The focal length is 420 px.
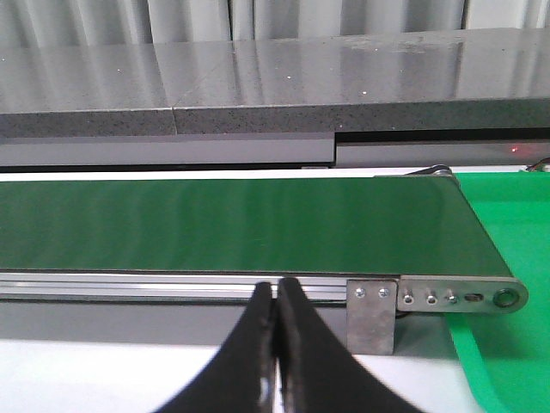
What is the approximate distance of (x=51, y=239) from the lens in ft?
1.144

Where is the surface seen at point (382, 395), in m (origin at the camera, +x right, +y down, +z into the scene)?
(0.017, 0.030, 0.064)

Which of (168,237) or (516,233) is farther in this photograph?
(516,233)

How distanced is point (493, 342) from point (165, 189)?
309 mm

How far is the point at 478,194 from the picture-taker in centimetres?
48.7

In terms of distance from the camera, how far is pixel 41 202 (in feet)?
1.336

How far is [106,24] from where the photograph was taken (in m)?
1.165

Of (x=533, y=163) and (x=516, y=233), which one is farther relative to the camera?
(x=533, y=163)

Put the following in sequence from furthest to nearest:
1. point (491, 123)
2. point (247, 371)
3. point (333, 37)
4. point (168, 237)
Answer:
point (333, 37)
point (491, 123)
point (168, 237)
point (247, 371)

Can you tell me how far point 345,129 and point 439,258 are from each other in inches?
11.78

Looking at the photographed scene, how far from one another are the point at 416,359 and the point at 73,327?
0.276 m

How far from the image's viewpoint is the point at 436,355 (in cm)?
31.2

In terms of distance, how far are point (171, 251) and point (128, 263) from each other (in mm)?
32

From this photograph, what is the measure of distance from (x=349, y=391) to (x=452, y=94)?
0.566m

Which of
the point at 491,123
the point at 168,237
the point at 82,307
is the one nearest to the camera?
the point at 168,237

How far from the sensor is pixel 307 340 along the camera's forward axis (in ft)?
0.268

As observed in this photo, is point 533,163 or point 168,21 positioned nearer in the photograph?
point 533,163

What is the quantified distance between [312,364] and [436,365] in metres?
0.271

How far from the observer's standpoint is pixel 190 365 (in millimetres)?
317

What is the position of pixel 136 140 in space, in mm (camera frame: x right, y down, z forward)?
(-198, -81, 619)

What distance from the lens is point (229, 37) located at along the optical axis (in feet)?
3.717

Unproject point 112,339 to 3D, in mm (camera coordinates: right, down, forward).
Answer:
(-129, 115, 344)

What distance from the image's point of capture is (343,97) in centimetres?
57.6
